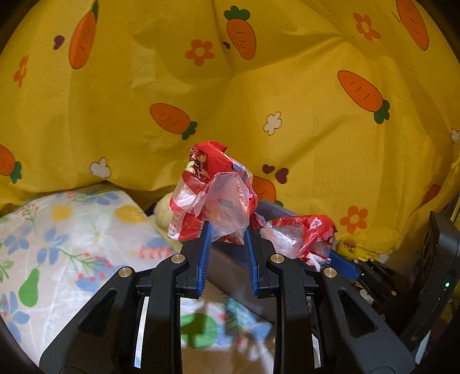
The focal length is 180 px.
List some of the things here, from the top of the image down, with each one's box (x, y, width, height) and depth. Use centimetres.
1. cream plush toy: [149, 192, 33, 60], 42.7 cm
2. gray storage box: [207, 200, 90, 123], 21.8 cm

